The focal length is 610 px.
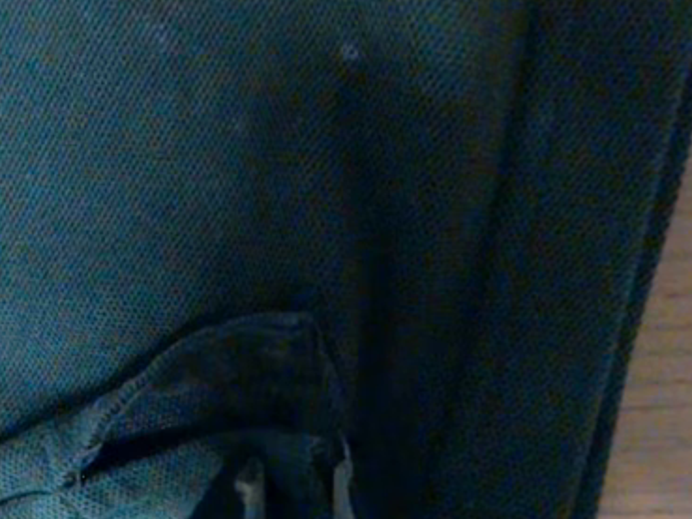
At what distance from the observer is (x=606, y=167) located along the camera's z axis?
8.5 centimetres

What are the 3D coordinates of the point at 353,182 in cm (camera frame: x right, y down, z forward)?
(0.1, -1.1, 8.8)

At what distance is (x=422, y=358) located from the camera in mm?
91

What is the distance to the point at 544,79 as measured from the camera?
0.278 ft

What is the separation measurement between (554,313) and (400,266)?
0.022 metres

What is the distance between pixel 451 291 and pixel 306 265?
0.021 m

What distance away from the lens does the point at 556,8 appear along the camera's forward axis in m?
0.083

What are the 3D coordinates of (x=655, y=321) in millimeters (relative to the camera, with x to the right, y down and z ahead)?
(45, 9, 93)

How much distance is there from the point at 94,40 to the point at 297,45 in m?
0.029

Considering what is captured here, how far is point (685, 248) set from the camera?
0.091 m

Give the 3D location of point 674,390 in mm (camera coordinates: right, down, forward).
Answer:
(49, 20, 95)

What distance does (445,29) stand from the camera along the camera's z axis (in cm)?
8.2

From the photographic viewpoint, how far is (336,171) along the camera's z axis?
0.088 m

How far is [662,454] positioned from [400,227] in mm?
54

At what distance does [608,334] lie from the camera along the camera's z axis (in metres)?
0.088

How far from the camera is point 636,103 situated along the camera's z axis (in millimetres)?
83
